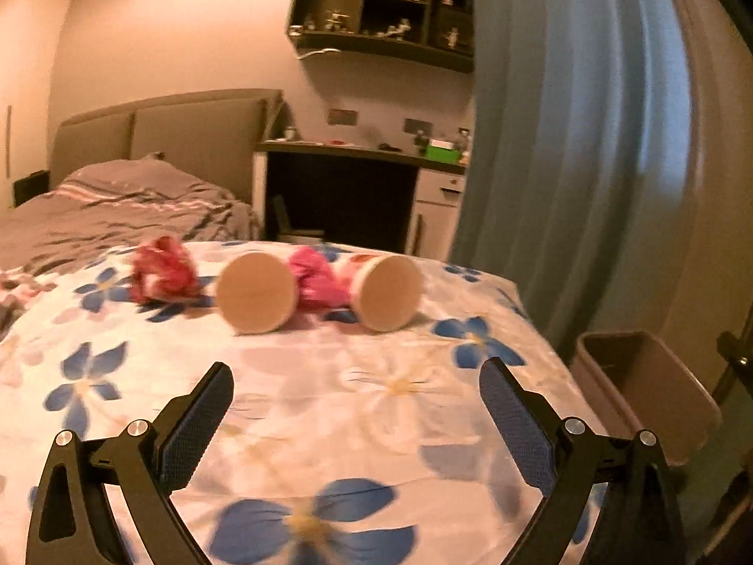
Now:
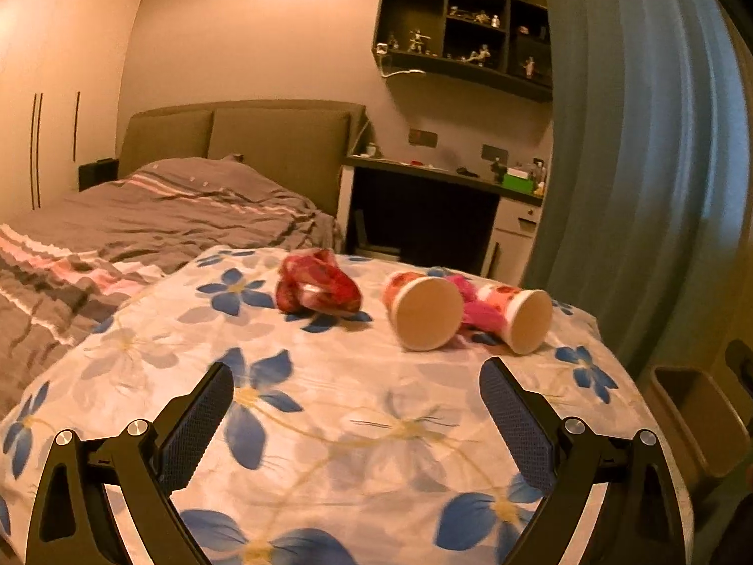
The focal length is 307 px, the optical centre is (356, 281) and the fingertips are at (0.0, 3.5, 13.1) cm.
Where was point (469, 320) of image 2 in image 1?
[315, 296]
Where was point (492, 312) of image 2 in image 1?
[341, 284]
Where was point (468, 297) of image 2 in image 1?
[315, 270]
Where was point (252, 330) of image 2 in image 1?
[106, 324]
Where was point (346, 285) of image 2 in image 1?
[181, 270]
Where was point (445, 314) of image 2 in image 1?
[275, 291]
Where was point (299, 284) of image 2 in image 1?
[143, 275]
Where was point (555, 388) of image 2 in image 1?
[419, 372]
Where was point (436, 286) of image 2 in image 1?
[260, 262]
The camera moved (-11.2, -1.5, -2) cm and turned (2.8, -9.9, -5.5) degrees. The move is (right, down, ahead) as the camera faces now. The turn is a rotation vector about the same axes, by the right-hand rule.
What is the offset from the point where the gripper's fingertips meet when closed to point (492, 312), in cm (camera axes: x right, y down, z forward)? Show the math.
In image 1: (341, 284)
Lens distortion: too large to triangulate
Depth ≈ 30.1 cm
Right of the camera ≈ 14.4 cm
Down from the camera ≈ 3.3 cm
Offset = (right, down, depth) - fingertips = (14.4, 3.3, 30.1) - (0.0, 3.5, 13.1) = (14.4, -0.2, 17.0) cm
Between the fingers? no
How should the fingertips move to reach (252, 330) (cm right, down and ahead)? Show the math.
In image 1: (106, 324)
Lens distortion: too large to triangulate
Depth ≈ 29.0 cm
Right of the camera ≈ -10.4 cm
Down from the camera ≈ 4.9 cm
Offset = (right, down, depth) - fingertips = (-10.4, 4.9, 29.0) - (0.0, 3.5, 13.1) = (-10.4, 1.4, 15.9) cm
Between the fingers? no
